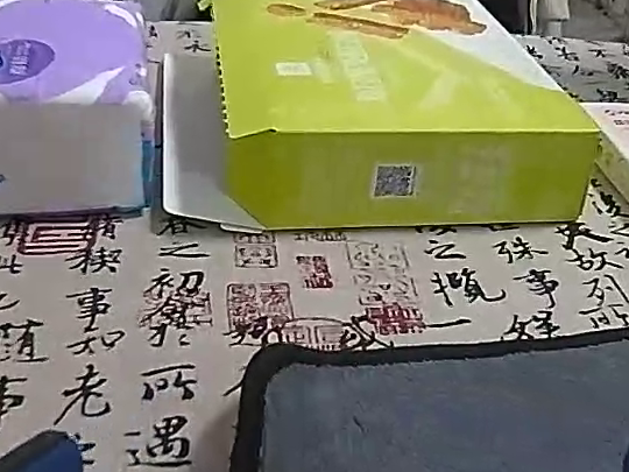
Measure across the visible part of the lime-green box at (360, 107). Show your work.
Real size ≈ 16.8 cm
Endpoints: (224, 107), (582, 107)
Apparent size = 582 − 224 = 358 px
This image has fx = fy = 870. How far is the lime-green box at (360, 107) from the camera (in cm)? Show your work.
Depth = focal length × real size ÷ apparent size = 870 × 16.8 ÷ 358 = 40.8 cm
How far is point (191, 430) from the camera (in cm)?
28.0
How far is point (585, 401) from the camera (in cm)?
29.3
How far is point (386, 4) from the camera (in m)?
0.512
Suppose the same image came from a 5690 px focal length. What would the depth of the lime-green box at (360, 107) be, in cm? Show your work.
Depth = focal length × real size ÷ apparent size = 5690 × 16.8 ÷ 358 = 267.0 cm
